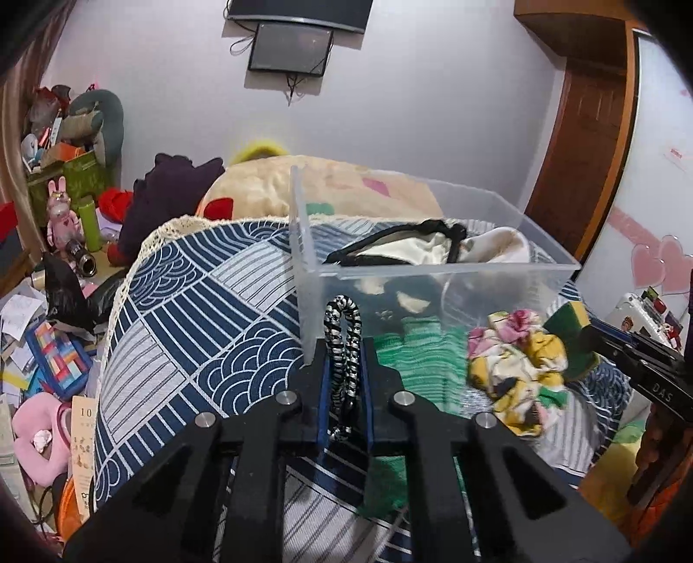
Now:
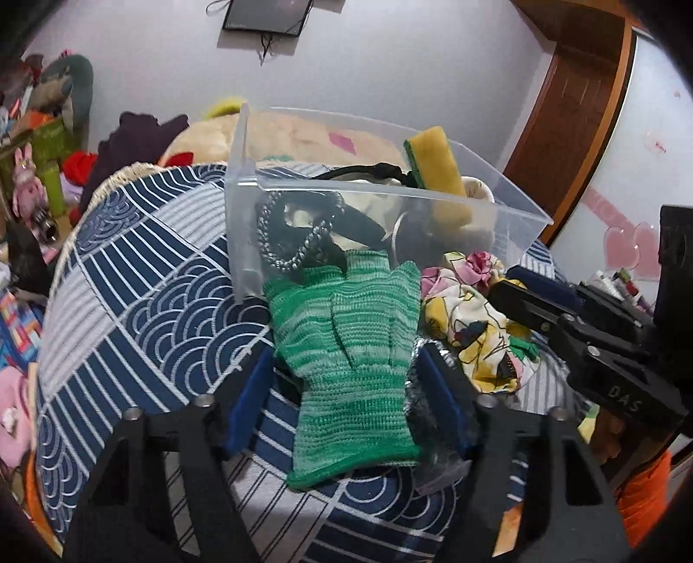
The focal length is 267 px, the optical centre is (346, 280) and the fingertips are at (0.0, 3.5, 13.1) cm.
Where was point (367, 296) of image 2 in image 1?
[425, 361]
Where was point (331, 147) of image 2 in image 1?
[366, 191]
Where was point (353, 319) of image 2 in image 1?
[414, 382]
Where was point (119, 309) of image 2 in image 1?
[191, 368]
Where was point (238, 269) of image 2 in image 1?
[311, 337]
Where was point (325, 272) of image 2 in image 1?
[387, 339]
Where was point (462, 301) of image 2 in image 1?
[501, 359]
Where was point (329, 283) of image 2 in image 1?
[390, 348]
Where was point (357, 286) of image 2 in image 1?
[414, 351]
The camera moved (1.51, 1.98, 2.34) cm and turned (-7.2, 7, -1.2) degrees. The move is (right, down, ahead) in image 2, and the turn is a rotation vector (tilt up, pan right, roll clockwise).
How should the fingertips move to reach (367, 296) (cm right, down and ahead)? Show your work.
Match in image 1: (425, 361)
Lens distortion: too large to triangulate
Depth by eye: about 11.8 cm
Right of the camera = (x - centre x) * depth / focal length = (367 - 346) * 11.8 / 267 = 0.9 cm
Down from the camera = (y - centre y) * depth / focal length = (296 - 280) * 11.8 / 267 = 0.7 cm
From the fingertips = (right, down, depth) - fingertips = (0.9, 0.7, 11.8) - (0.0, 3.5, 13.1) = (0.9, -2.8, -1.3) cm
Between the fingers? no
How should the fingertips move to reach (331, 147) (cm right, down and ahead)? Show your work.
Match in image 1: (366, 191)
Lens distortion: too large to triangulate
Depth by eye: about 25.5 cm
Right of the camera: about -1.6 cm
Down from the camera: about -13.9 cm
From the fingertips = (right, down, depth) - fingertips = (-1.6, -13.9, 25.5) - (0.0, 3.5, 13.1) = (-1.6, -17.4, 12.4) cm
Between the fingers? no
